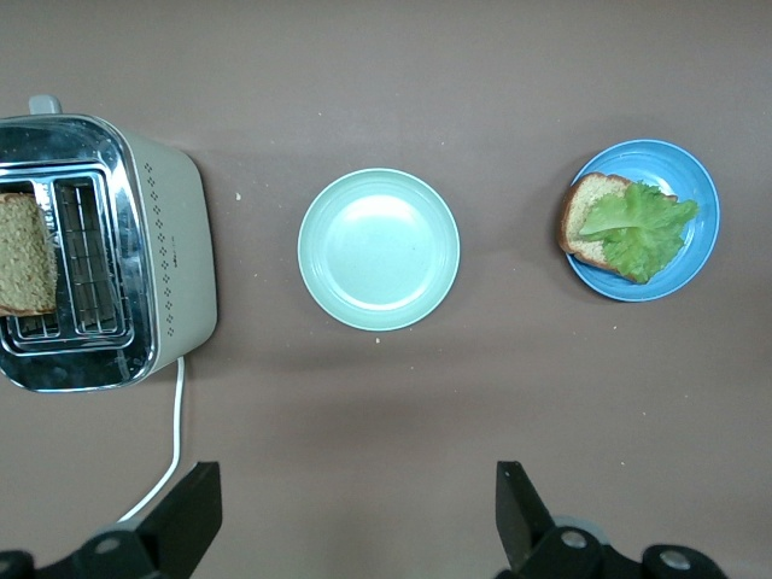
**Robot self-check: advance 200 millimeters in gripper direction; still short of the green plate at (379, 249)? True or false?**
True.

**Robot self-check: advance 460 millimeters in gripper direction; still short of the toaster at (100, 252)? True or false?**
False.

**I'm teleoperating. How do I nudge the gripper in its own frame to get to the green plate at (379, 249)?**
Shift 3 millimeters to the left, 82 millimeters up and 430 millimeters forward.

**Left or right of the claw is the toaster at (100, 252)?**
I'm going with left.

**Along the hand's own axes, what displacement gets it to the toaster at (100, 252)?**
Using the gripper's own axes, the move from the fingertips to the toaster at (100, 252) is 260 millimeters to the left, 77 millimeters up and 276 millimeters forward.

